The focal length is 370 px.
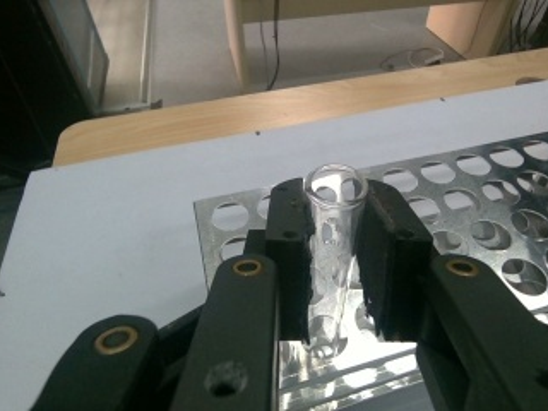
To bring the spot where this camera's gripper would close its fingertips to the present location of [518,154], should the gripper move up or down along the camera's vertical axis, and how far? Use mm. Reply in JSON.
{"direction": "up", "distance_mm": 32}

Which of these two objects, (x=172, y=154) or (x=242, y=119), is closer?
(x=172, y=154)

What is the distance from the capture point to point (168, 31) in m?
2.26

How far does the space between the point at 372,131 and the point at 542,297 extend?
23.0cm

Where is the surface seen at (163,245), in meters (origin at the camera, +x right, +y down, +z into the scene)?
(-0.079, 0.029, 0.271)

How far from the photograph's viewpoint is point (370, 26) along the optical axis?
7.049 feet

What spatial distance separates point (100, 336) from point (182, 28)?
99.49 inches

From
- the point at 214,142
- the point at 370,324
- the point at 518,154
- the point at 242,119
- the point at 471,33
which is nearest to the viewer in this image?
the point at 370,324

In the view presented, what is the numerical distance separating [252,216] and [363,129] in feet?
0.69

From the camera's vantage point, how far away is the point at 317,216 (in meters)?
0.10

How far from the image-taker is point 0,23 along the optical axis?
3.582 ft

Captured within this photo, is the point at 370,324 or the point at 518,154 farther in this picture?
the point at 518,154

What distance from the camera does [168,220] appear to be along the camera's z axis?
287 millimetres

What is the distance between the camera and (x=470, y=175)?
7.87 inches

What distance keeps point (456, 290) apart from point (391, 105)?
1.261ft

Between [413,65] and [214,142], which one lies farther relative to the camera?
[413,65]

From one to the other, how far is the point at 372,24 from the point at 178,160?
2199 mm

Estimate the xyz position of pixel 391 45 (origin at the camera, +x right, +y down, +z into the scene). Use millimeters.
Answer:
(631, -861, 1961)

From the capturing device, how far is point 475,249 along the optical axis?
0.546 feet

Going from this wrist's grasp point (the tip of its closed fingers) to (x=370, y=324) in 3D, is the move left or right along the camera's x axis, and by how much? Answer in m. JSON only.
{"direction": "right", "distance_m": 0.021}

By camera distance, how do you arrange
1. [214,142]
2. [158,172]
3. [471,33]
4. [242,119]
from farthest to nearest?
1. [471,33]
2. [242,119]
3. [214,142]
4. [158,172]

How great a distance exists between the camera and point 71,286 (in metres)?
0.25

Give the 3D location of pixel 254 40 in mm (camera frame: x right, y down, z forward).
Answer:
(-88, -748, 1686)

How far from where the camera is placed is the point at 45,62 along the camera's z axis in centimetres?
121.4

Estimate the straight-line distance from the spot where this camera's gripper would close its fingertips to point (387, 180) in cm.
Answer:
10.6

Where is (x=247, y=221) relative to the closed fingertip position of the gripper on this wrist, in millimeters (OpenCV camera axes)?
(-28, 6, 74)
